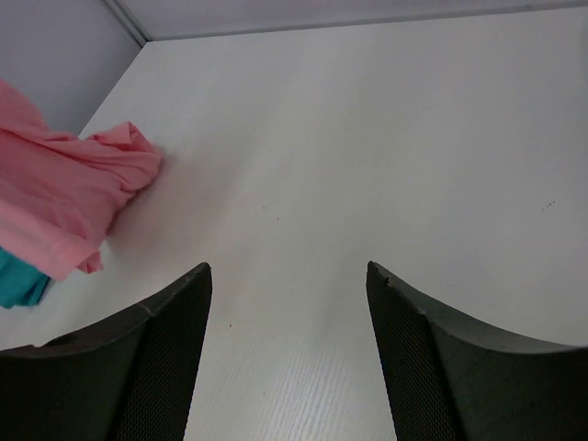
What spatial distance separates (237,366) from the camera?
374 mm

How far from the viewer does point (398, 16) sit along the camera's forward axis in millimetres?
546

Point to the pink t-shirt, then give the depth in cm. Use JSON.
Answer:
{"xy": [64, 202], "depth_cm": 44.0}

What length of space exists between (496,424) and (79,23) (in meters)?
0.957

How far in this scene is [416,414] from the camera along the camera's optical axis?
92mm

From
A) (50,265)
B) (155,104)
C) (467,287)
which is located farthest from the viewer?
(155,104)

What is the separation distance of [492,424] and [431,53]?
20.44 inches

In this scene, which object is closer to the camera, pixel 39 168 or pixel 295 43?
pixel 39 168

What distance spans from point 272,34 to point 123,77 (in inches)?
14.30

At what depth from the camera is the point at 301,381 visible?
0.344m

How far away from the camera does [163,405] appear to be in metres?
0.093

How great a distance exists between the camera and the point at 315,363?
347 mm

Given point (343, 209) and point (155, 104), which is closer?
point (343, 209)

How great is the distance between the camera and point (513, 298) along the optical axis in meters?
0.311

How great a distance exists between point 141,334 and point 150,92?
2.401 ft

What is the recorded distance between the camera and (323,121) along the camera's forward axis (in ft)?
1.626

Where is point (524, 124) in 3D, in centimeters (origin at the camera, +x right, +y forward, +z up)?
(25.0, 38.4, 10.5)

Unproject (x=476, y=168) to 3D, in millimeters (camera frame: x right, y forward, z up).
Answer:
(196, 380, 56)
